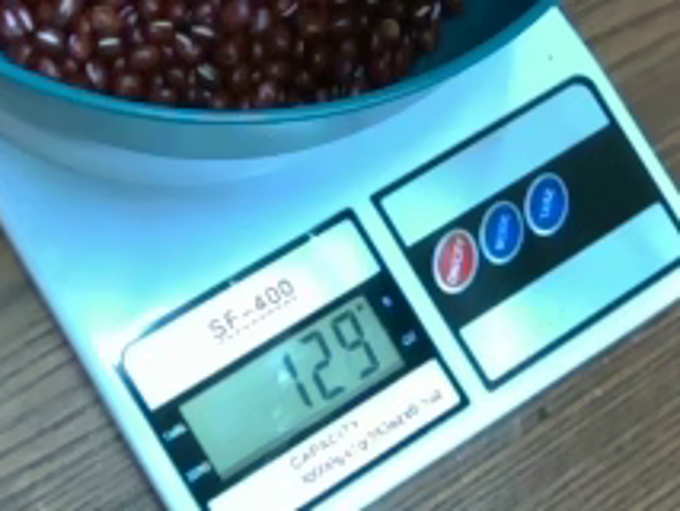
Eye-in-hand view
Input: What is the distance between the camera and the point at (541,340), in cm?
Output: 25.9 cm
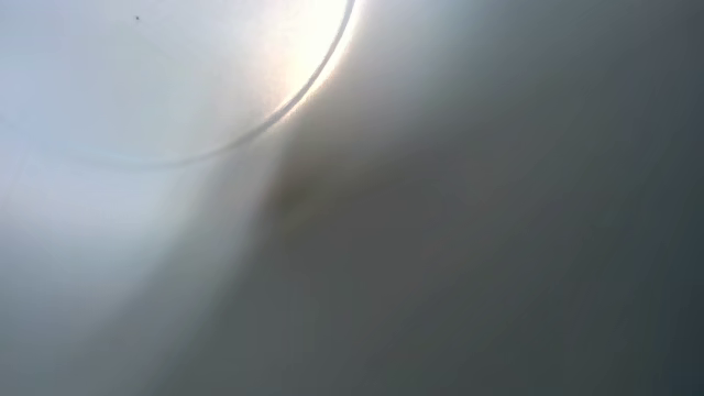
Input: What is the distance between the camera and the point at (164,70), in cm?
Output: 7.0 cm
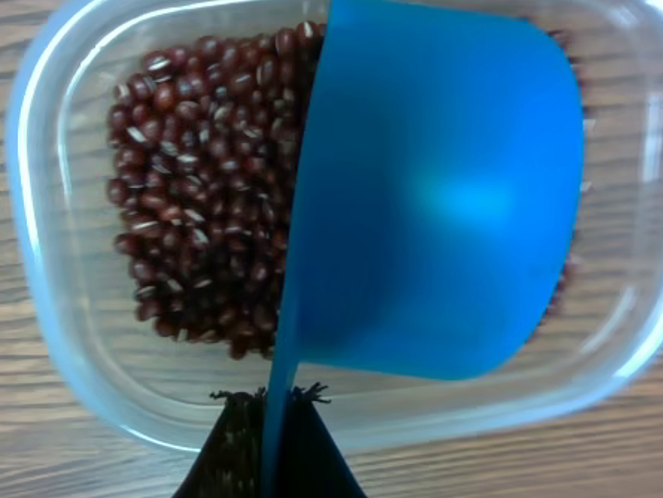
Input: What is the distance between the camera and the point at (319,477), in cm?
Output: 6.3 cm
